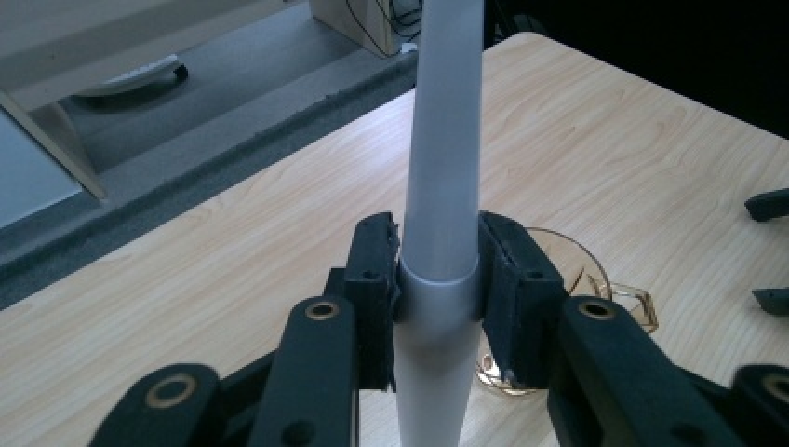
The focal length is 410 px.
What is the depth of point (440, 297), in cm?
9.0
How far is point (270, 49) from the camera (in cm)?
177.8
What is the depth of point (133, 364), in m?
0.316
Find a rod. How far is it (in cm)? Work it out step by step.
Pixel: (436, 330)
Edge pixels: (404, 223), (476, 223)
Apparent span = 476 − 404 = 72 px
Real span ≈ 1.6 cm
Distance = focal length × real span / apparent span = 410 × 1.6 / 72 = 9.1 cm
